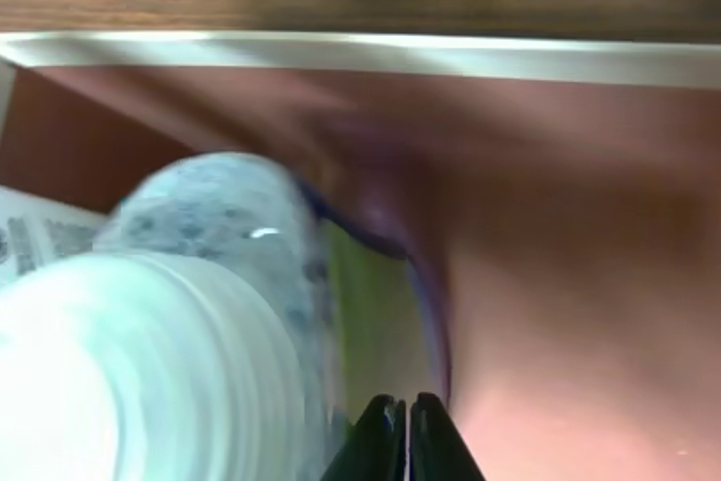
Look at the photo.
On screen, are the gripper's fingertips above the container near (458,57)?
No.
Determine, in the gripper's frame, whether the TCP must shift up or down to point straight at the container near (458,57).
Shift up.
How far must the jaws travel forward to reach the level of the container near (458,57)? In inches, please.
1.3 inches or so.
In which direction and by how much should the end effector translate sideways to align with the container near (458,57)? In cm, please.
Probably 1.0 centimeters right.
